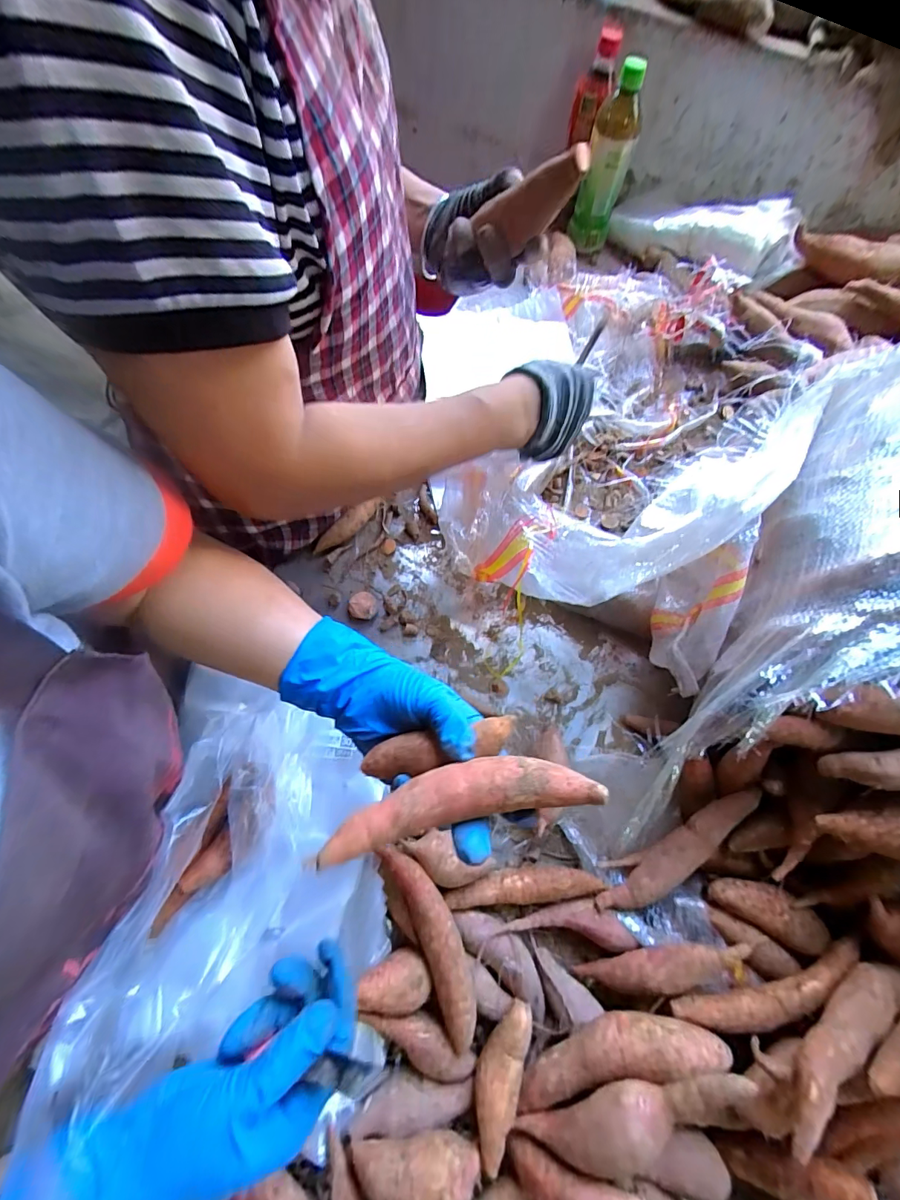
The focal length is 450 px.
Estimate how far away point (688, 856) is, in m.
0.37
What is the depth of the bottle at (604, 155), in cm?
65.4
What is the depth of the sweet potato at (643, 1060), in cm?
32.3
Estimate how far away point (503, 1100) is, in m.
0.32
